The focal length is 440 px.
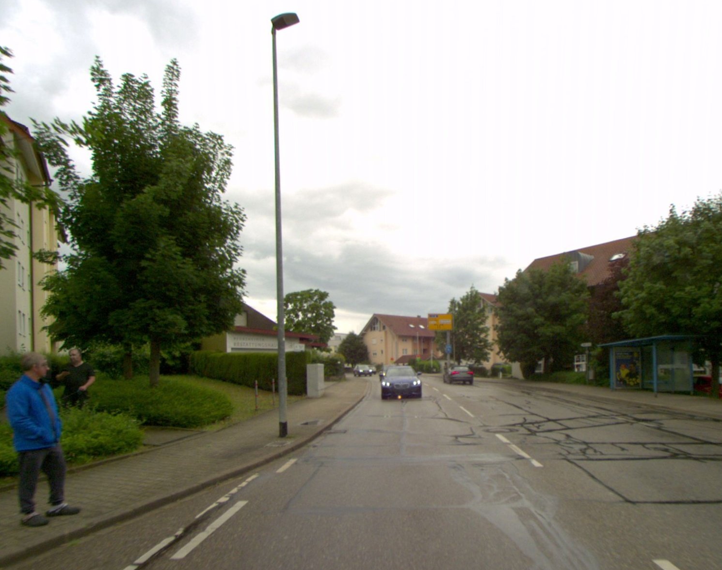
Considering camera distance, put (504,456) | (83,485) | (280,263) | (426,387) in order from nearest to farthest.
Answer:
(83,485), (504,456), (280,263), (426,387)

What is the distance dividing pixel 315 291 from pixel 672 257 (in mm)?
42722

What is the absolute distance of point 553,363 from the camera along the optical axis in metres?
31.3

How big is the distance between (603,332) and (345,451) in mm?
18781

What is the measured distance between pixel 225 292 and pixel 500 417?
9.09 m

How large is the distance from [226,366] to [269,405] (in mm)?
14382

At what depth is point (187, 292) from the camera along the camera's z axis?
11437 millimetres

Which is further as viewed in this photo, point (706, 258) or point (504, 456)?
point (706, 258)

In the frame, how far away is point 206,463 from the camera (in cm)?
744

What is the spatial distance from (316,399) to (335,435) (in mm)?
9335

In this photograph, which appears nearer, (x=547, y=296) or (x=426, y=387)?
(x=547, y=296)

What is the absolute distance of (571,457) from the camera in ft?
24.9

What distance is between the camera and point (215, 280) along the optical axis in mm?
11785

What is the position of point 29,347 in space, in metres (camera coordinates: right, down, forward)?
(-20.58, 4.19, 29.72)

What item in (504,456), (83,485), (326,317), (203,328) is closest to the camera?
(83,485)

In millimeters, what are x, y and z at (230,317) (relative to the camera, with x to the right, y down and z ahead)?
(-3575, 985, 12775)

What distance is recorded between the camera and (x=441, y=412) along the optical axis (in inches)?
620

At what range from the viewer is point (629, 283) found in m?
21.6

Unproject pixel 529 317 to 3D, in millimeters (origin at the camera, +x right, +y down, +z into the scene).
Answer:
(11738, 2228, 29619)

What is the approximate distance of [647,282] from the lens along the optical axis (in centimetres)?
1775

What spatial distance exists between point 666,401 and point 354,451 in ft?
53.8

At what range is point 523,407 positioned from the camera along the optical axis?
54.8 ft

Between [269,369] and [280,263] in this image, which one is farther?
[269,369]
